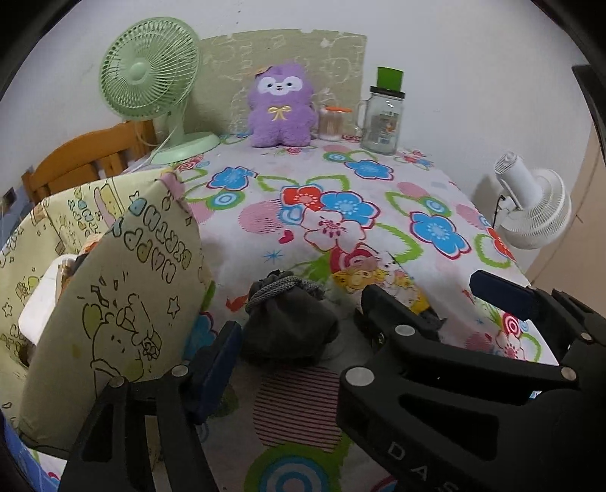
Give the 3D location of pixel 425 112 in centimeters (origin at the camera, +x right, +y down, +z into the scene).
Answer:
(31.9, -40.5, 46.1)

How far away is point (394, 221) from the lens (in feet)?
0.819

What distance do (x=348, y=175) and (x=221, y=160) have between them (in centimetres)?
23.1

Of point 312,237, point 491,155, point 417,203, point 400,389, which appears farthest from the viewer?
point 491,155

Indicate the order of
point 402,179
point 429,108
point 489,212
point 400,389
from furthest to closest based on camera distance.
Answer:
point 489,212 → point 429,108 → point 402,179 → point 400,389

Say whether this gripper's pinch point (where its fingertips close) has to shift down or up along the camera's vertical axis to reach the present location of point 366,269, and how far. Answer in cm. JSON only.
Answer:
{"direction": "up", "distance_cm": 3.1}

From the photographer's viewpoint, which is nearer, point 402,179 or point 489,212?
point 402,179

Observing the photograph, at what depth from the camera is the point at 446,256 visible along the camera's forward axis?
0.212m

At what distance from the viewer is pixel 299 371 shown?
0.438 feet

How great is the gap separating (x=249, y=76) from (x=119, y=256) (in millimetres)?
573

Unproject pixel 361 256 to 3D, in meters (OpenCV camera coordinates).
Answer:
(0.051, -0.008, 0.207)

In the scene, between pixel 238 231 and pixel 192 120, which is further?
pixel 192 120

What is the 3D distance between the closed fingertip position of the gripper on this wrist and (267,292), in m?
0.029

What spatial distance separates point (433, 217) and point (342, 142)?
30.2cm

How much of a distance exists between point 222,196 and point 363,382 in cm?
28.0

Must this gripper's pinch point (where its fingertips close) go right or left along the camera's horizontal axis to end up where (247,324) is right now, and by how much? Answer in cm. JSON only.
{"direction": "left", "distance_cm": 3.3}

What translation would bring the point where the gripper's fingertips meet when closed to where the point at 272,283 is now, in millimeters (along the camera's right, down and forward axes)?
(-19, -24, 5)

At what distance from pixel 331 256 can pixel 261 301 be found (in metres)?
0.093

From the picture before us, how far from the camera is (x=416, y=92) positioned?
1.400ft

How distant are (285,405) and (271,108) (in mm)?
473

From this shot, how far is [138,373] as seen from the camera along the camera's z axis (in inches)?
3.13

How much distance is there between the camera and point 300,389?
126 millimetres

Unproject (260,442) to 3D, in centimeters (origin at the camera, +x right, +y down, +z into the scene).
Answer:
(-2.5, 10.0, 10.1)

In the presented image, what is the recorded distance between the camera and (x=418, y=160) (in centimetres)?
42.7

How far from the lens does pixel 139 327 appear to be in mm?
85

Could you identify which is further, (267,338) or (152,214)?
(267,338)

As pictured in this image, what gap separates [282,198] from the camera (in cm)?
27.2
